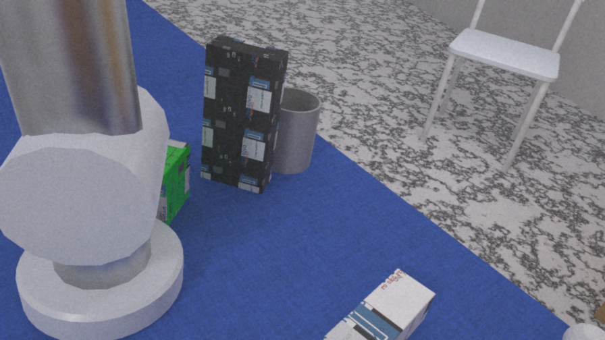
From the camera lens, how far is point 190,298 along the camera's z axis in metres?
0.44

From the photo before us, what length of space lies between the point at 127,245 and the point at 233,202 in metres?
0.23

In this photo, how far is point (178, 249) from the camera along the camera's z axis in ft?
1.44

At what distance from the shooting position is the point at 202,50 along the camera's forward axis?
96.3cm

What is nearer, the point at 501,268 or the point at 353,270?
the point at 353,270

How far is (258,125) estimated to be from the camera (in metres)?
0.54

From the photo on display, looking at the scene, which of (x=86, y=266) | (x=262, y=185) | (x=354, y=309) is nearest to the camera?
(x=86, y=266)

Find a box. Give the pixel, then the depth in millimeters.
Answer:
(241, 111), 531 millimeters

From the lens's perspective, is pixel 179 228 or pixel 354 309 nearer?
pixel 354 309

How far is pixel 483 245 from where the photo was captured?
1.59 meters

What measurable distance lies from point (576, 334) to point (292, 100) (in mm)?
431

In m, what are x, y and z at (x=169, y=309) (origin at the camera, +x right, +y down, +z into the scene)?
(-0.123, 0.128, 0.422)

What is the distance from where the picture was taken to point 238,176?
1.905 feet

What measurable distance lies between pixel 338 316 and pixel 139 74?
588mm

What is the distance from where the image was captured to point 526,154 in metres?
2.22

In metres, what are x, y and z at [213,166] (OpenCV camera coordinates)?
(-0.112, -0.004, 0.582)

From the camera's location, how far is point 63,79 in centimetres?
28.1

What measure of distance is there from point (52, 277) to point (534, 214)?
1800mm
